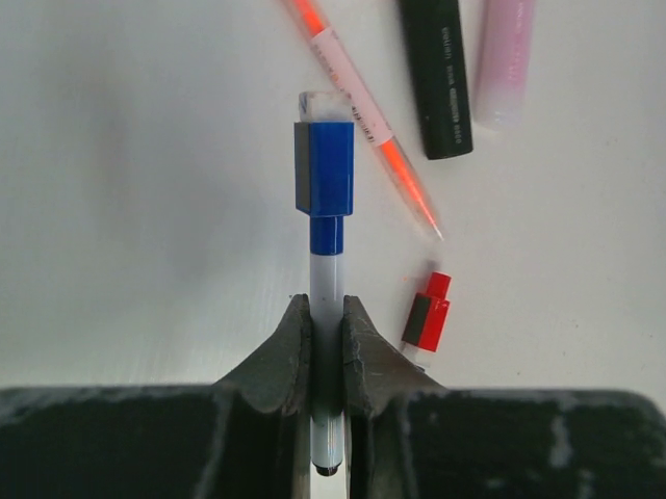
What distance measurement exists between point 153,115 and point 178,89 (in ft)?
0.042

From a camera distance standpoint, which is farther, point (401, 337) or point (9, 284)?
point (401, 337)

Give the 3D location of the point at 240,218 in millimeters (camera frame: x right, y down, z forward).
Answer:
(-35, -12, 169)

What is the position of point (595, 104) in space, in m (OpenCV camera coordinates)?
(0.152, -0.084, 0.256)

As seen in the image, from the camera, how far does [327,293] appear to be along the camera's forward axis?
0.373 feet

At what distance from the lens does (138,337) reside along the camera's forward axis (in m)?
0.155

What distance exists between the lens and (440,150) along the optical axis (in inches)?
7.77

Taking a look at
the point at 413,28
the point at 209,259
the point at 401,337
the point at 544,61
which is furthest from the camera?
the point at 544,61

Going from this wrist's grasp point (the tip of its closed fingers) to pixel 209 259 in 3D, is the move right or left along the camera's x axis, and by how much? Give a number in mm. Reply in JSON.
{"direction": "left", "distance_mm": 44}

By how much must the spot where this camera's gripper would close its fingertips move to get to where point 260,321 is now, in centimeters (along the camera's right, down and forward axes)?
(-2.7, 1.0, 2.6)

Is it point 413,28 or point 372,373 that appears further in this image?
point 413,28

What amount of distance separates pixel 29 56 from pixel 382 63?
5.05 inches

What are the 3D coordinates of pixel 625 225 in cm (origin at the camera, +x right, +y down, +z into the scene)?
(18.4, -1.5, 27.8)

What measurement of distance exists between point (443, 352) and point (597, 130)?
0.531 feet

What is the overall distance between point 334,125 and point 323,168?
0.010 metres

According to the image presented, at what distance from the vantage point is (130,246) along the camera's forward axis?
0.499 feet

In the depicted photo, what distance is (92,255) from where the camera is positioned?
0.147 metres

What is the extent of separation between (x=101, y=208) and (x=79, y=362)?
5.2 centimetres

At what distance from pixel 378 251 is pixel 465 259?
51mm

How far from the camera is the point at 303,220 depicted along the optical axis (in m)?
0.180

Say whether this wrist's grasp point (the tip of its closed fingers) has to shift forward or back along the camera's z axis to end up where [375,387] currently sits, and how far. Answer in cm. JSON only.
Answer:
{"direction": "back", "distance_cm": 7.5}

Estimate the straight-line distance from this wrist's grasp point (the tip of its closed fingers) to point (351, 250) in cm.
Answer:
4.6

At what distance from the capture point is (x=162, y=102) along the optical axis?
0.503 feet

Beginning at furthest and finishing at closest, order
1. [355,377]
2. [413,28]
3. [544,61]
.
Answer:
1. [544,61]
2. [413,28]
3. [355,377]

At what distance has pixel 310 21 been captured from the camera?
0.173m

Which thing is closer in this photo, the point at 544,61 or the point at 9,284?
the point at 9,284

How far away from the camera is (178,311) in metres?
0.161
